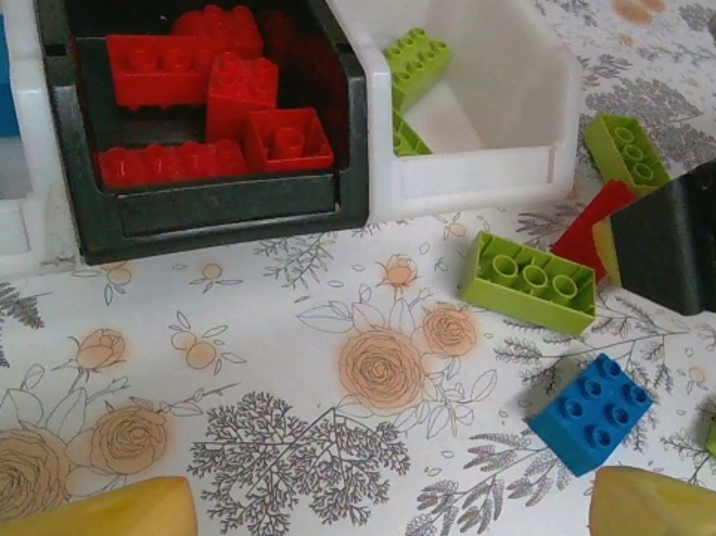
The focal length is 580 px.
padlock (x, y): can't see any padlock
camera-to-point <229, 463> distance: 22.1 centimeters
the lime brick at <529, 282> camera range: 27.8 centimeters
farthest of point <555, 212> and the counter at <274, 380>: point <555, 212>
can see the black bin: yes
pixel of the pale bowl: can't see any pale bowl
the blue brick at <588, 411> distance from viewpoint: 24.6 centimeters
